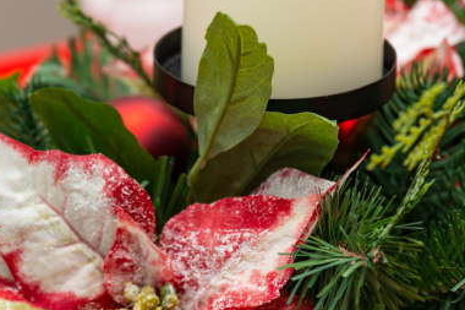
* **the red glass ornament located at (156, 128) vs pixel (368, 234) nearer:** pixel (368, 234)
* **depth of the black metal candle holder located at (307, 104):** 47.8 centimetres
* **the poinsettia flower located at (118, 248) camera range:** 47.8 centimetres
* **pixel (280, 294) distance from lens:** 45.9 centimetres
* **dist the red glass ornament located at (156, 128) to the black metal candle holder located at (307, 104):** 10.2 centimetres
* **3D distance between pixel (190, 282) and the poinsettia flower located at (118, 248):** 3.3 centimetres
